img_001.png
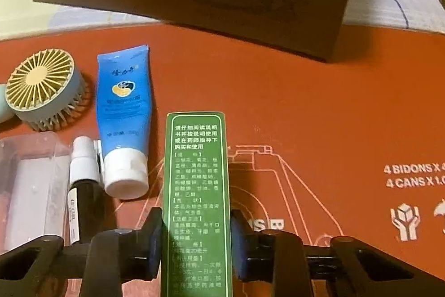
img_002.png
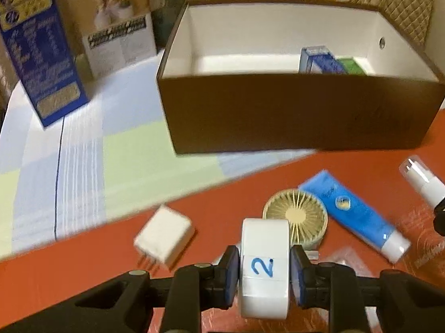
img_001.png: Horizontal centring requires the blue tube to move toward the right.
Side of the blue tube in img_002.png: right.
